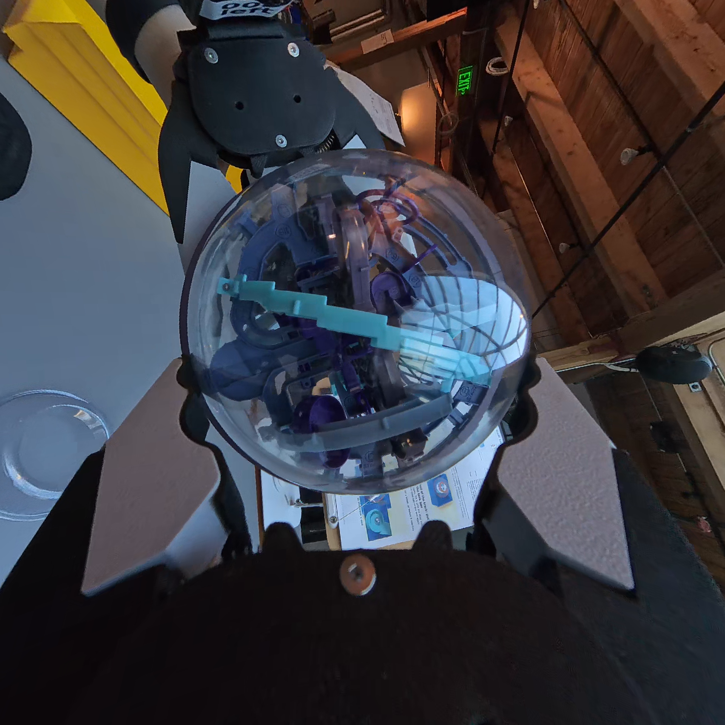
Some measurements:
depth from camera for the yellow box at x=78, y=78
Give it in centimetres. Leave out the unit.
32.9
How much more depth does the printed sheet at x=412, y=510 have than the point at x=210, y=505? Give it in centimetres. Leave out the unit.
49.1
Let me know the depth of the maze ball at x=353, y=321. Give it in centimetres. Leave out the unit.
10.5
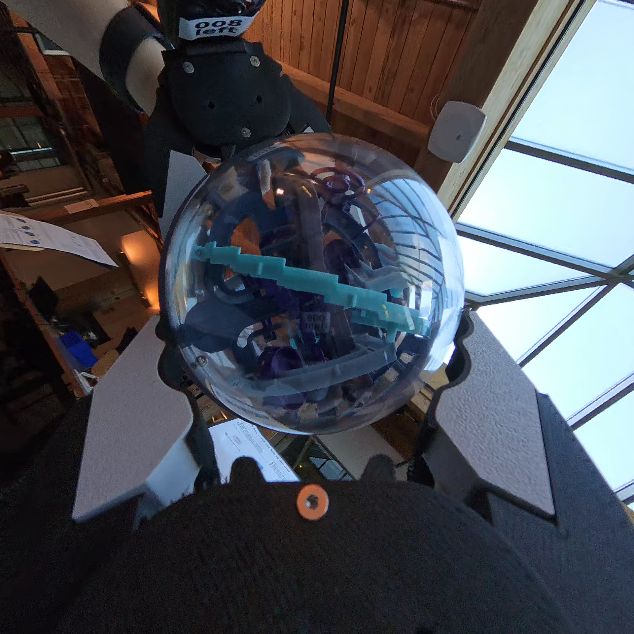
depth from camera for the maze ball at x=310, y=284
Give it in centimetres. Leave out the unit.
10.4
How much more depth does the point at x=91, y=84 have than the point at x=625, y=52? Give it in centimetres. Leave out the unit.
183.1
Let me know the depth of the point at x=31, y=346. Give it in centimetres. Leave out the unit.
199.6
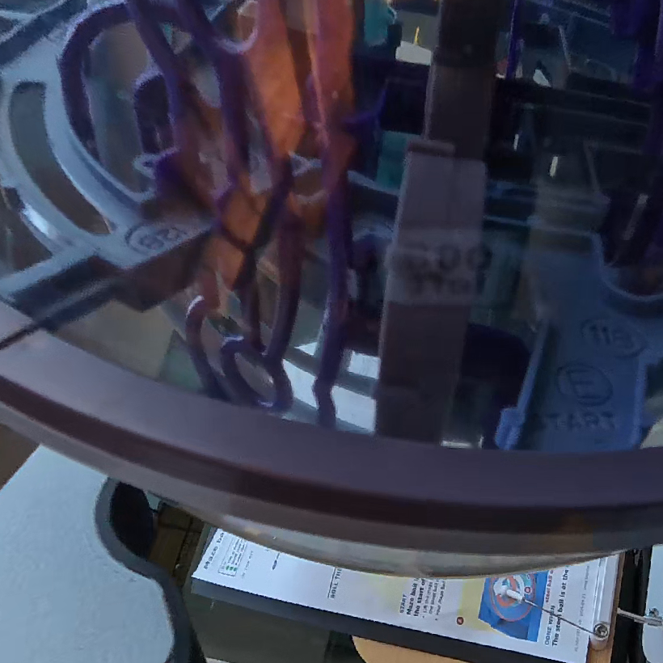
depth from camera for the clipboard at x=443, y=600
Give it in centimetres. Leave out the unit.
55.7
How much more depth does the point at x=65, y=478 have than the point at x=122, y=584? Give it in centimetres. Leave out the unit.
2.1
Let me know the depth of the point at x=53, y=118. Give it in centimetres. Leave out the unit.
8.2
